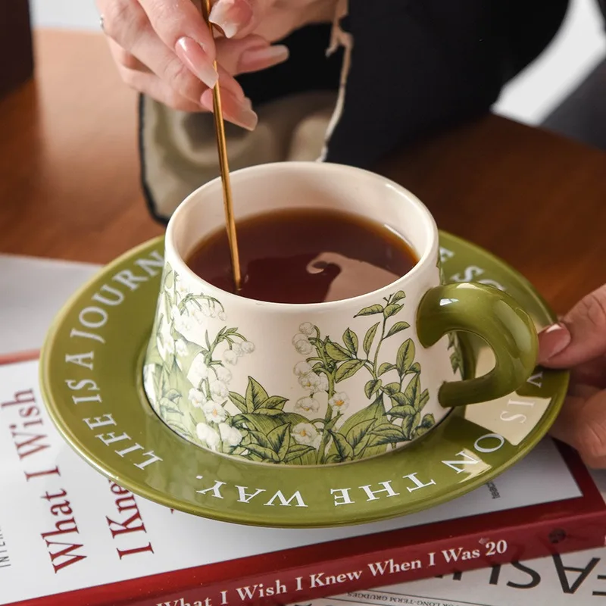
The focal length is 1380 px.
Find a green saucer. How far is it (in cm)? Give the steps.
Location: (271, 490)
Opposite edges: (44, 395), (540, 437)
Size in the image = √((540 − 44)² + (437 − 395)²) = 498 px
Real size ≈ 15.5 cm
Distance = focal length × real size ÷ size in the image = 1380 × 15.5 ÷ 498 = 43.0 cm
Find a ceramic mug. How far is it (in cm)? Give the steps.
Location: (322, 344)
Opposite edges: (152, 335), (534, 335)
Size in the image = 534 − 152 = 382 px
Real size ≈ 11.6 cm
Distance = focal length × real size ÷ size in the image = 1380 × 11.6 ÷ 382 = 41.9 cm
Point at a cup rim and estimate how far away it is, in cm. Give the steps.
Location: (307, 165)
Opposite edges: (164, 238), (437, 233)
Size in the image = √((437 − 164)² + (238 − 233)²) = 273 px
Real size ≈ 8.5 cm
Distance = focal length × real size ÷ size in the image = 1380 × 8.5 ÷ 273 = 43.0 cm
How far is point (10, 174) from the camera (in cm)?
58.8
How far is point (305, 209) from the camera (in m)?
0.464
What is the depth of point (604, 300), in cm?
46.6
